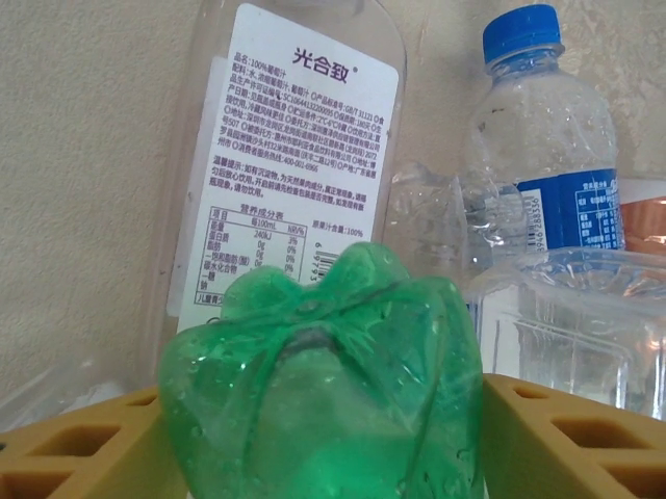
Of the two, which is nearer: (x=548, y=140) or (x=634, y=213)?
(x=548, y=140)

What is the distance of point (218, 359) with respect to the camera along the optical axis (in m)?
0.069

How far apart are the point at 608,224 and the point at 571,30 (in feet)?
0.469

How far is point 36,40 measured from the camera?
120 mm

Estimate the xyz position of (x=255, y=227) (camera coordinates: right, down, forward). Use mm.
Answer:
(-20, -5, 110)

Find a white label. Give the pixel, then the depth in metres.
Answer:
[291,156], 0.114 metres

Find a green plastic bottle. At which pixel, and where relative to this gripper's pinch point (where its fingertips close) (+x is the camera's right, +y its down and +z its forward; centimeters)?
(323,385), offset (-0.2, -1.1, -2.5)

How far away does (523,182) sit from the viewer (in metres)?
0.158

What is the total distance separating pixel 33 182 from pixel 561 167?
182 millimetres

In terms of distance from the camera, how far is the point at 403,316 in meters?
0.077

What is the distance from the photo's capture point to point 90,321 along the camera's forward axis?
0.128 meters

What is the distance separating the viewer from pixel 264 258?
111 millimetres

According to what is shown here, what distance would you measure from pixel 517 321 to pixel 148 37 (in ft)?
0.494

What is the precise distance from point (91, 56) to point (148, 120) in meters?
0.024

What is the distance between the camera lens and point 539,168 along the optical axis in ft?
0.517

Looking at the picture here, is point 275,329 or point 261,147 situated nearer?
point 275,329

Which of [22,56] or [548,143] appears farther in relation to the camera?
[548,143]

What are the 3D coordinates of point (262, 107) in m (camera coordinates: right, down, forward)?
(-0.018, -0.038, 0.110)

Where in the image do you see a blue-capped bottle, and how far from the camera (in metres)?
[541, 135], 0.160 metres

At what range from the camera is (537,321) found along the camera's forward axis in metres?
0.120
